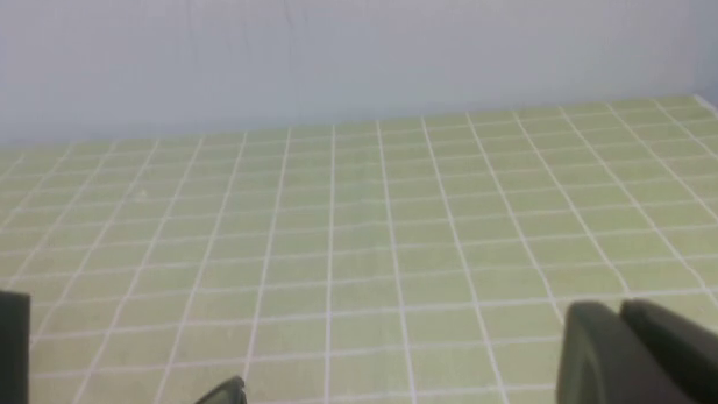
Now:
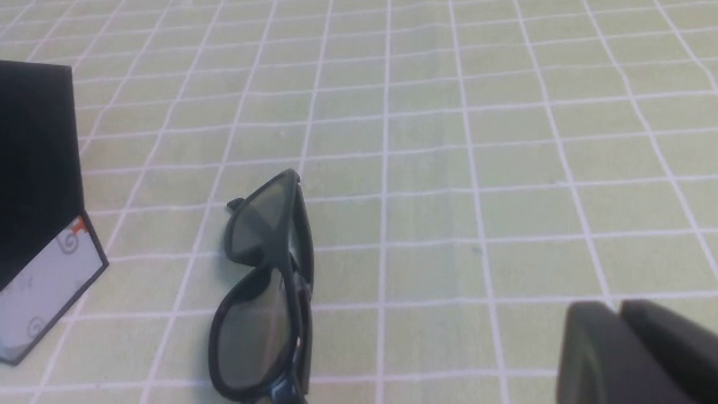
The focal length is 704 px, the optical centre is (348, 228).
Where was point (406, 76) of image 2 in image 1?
[347, 273]
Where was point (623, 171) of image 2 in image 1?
[547, 375]
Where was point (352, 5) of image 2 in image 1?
[297, 200]
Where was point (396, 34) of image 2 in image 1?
[338, 230]
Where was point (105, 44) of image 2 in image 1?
[58, 237]
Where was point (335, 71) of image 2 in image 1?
[281, 267]
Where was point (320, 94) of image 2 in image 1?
[266, 291]
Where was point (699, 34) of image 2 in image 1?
[610, 237]
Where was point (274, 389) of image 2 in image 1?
out of view
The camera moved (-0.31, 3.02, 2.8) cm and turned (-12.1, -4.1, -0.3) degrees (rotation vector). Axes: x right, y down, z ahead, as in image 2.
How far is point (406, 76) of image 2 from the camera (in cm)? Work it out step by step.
In image 1: (347, 273)
Lens distortion: small
With the camera's turn undone = (347, 273) rotated by (12.1, 4.1, 0.3) degrees = (398, 123)
Disparity in y = 123 - 76 = 47 px
Pixels from centre = 123 - 228 = -105 px
Depth = (focal length · move down - pixels from centre · move ahead) / disparity = (704 · 3.02 - (-105) · 2.8) / 47 = (2126.08 - (-294)) / 47 = 2420.08 / 47 = 51.5 cm
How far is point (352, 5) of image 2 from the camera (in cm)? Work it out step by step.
In image 1: (297, 200)
Lens distortion: small
With the camera's turn undone = (297, 200) rotated by (12.1, 4.1, 0.3) degrees = (347, 48)
Disparity in y = 48 - 5 = 43 px
Pixels from centre = 48 - 228 = -180 px
Depth = (focal length · move down - pixels from centre · move ahead) / disparity = (704 · 3.02 - (-180) · 2.8) / 43 = (2126.08 - (-504)) / 43 = 2630.08 / 43 = 61.2 cm
